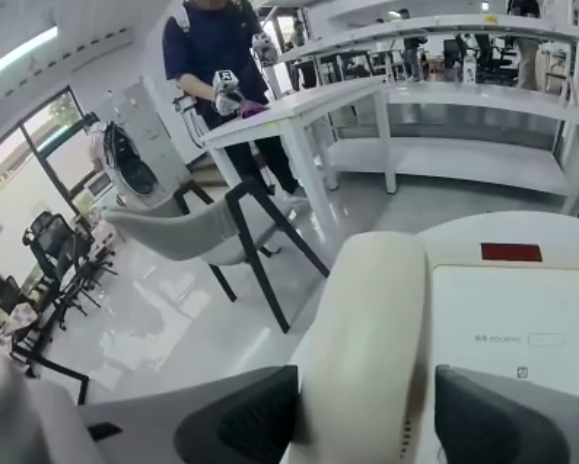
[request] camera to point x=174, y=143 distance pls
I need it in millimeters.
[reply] It's roughly 3696mm from the lens.
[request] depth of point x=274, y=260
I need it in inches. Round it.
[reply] It's 54in away.
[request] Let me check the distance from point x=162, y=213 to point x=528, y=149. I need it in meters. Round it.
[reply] Close to 2.23m.
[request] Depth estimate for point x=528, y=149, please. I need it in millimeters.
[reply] Roughly 951mm from the viewpoint.
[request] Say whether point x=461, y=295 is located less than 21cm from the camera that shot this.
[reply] Yes.
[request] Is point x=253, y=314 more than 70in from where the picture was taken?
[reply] No.
